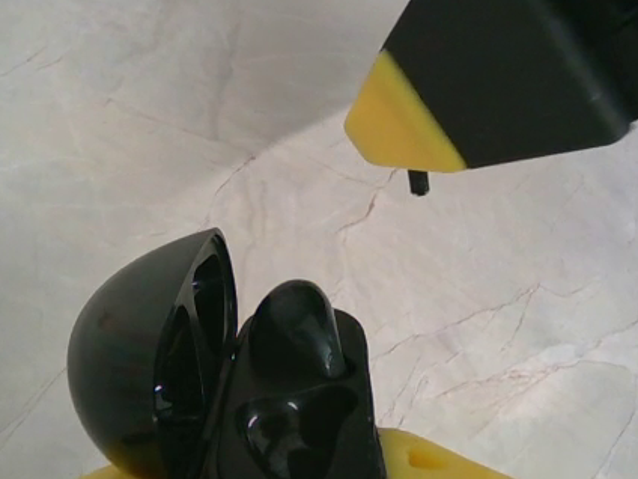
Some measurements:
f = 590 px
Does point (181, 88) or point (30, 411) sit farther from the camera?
Point (181, 88) lies farther out.

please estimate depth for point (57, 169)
About 7.8 inches from the camera.

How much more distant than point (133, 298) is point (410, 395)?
Depth difference is 6.0 inches.

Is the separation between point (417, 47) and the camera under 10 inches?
Yes

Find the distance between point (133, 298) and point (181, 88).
Looks like 7.1 inches.

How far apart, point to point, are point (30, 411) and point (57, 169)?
Around 3.2 inches, point to point.

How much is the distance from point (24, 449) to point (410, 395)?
About 5.2 inches apart.

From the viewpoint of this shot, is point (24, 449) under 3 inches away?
No

